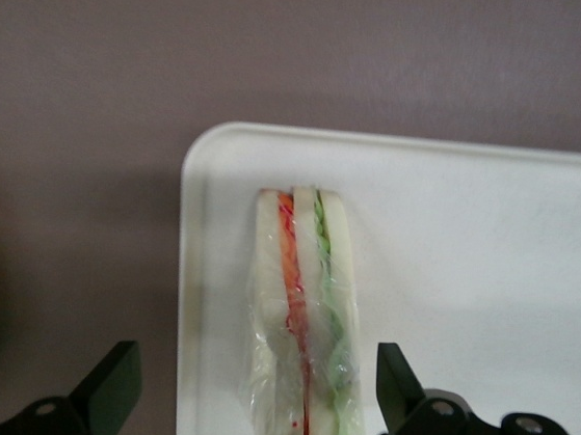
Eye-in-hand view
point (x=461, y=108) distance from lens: 22.1 centimetres
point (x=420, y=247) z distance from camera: 23.8 centimetres
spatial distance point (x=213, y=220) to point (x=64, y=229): 9.9 centimetres
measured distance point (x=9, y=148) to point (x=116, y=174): 7.0 centimetres
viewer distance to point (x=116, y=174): 24.7 centimetres
